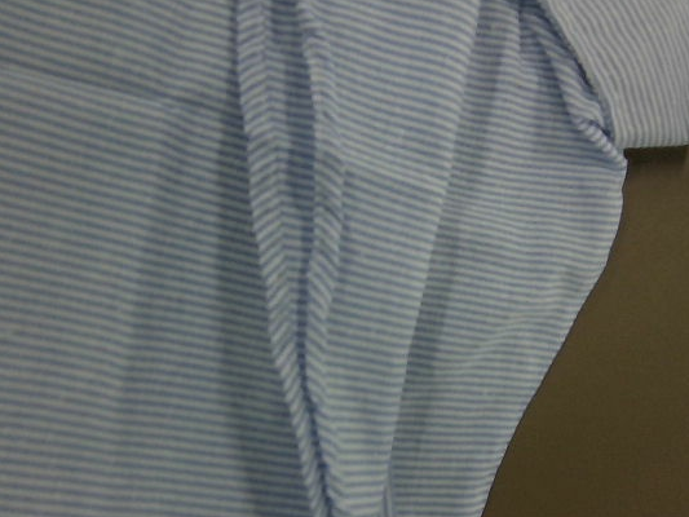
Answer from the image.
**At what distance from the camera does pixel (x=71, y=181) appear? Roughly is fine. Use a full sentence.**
Pixel (x=71, y=181) sits 6 inches from the camera.

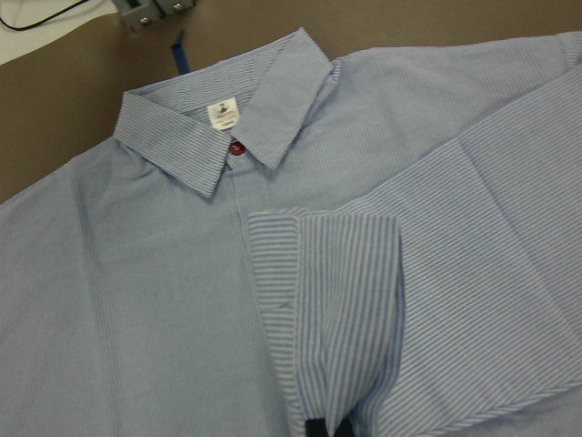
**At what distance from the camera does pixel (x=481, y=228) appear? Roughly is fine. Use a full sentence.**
Pixel (x=481, y=228) sits 12 inches from the camera.

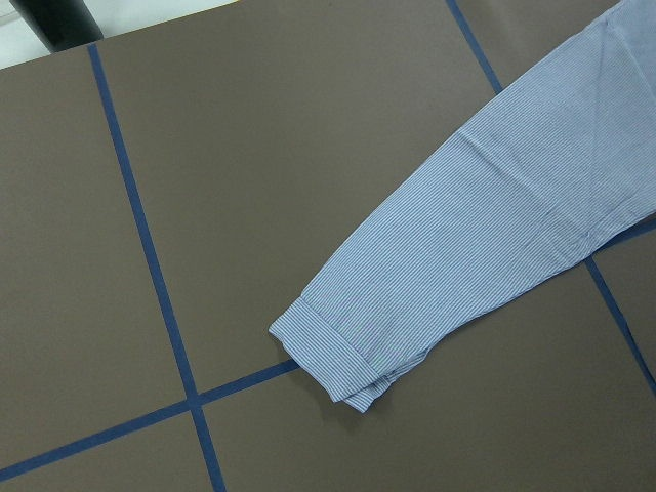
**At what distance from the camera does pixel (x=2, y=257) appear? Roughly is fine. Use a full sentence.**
Pixel (x=2, y=257) sits 18 inches from the camera.

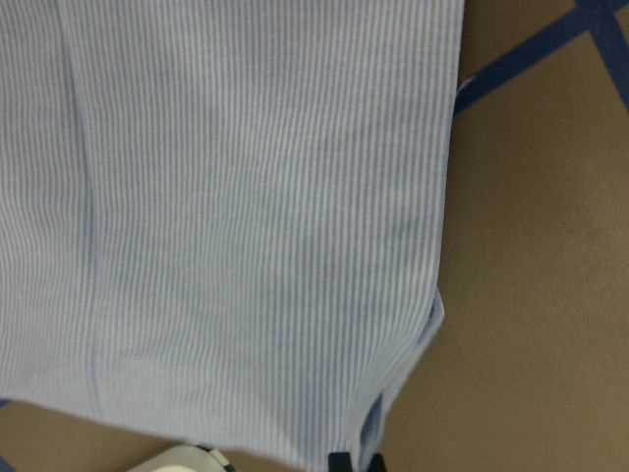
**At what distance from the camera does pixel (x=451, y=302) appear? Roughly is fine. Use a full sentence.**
Pixel (x=451, y=302) sits 8 inches from the camera.

